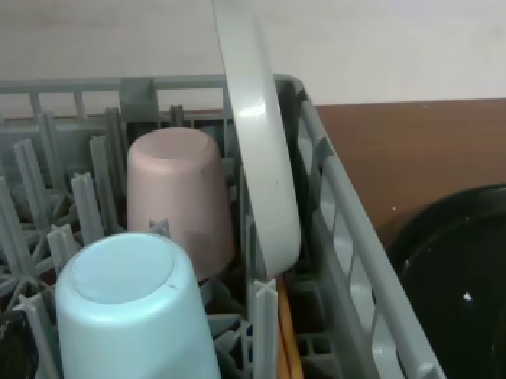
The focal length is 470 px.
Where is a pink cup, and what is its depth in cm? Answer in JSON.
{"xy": [175, 185], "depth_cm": 28.0}
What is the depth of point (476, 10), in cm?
60.7
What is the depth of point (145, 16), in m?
0.557
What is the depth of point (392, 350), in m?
0.214
